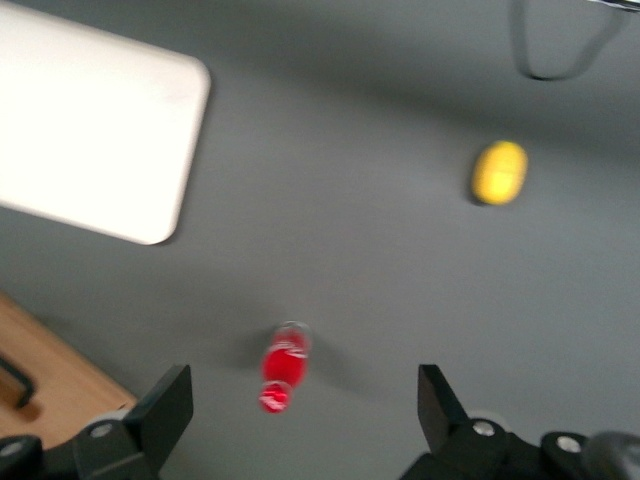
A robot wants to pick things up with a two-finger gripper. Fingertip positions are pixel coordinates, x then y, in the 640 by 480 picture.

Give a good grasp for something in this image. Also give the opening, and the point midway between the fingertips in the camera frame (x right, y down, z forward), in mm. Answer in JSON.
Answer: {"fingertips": [[464, 165], [522, 185]], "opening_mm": 88, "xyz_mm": [239, -92, 543]}

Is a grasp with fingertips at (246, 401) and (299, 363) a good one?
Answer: Yes

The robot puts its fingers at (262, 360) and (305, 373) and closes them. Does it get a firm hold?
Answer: No

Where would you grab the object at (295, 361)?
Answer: [[258, 373], [301, 386]]

